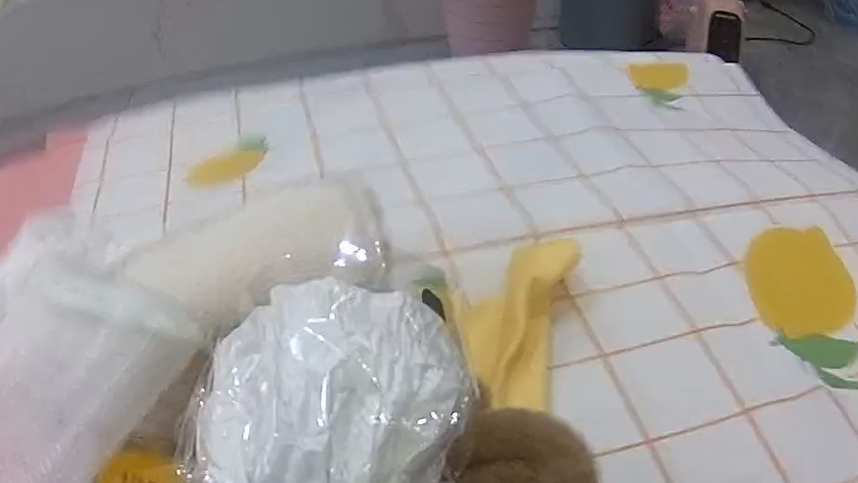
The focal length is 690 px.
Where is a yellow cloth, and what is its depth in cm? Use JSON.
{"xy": [504, 331], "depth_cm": 28.2}
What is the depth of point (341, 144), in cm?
42.0
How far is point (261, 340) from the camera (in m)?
0.141
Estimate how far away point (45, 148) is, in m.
0.473
